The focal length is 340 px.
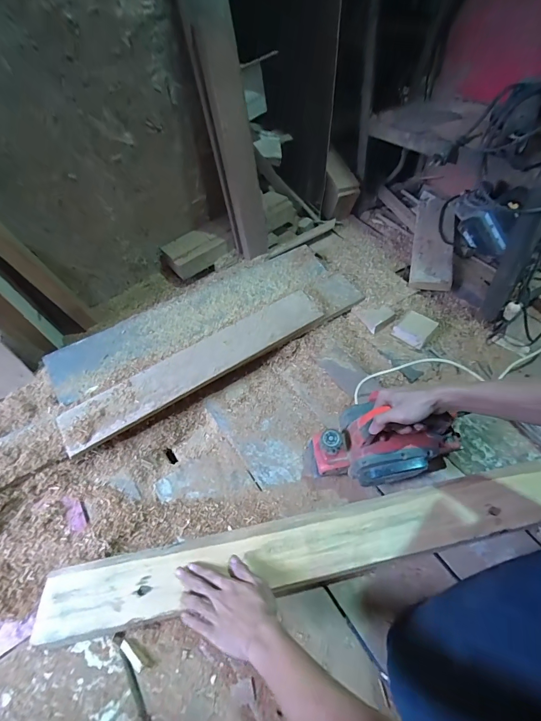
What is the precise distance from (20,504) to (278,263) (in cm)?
81.1

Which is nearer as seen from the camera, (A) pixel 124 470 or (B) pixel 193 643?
(B) pixel 193 643

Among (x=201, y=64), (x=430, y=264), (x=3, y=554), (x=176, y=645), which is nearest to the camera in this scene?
(x=176, y=645)

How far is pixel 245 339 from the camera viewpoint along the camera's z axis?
2.663ft

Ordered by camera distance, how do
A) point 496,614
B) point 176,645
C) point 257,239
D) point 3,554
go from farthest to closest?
point 257,239, point 3,554, point 176,645, point 496,614

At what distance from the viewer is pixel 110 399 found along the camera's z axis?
29.03 inches

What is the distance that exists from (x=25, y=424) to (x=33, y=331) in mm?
214

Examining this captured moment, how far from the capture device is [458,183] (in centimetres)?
105.1

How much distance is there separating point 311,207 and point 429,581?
109.0cm

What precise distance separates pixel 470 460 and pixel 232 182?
86.7cm

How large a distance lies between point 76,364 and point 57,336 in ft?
0.475

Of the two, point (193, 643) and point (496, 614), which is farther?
point (193, 643)

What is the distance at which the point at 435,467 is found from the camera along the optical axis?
0.679 m

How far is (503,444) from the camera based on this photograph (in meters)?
0.703

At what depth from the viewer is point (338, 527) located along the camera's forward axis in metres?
0.573

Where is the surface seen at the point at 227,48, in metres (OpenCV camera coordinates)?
(-0.088, -0.642, 0.701)

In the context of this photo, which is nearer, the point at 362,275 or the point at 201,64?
the point at 201,64

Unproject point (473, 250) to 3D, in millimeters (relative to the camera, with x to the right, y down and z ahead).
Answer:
(551, -298, 925)

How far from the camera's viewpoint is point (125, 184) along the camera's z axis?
2.693ft

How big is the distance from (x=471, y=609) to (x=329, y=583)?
0.785ft

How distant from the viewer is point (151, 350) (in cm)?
82.3

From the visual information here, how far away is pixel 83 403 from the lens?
2.415 feet

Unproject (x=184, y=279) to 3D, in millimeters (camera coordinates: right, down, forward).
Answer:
(-244, -232, 971)
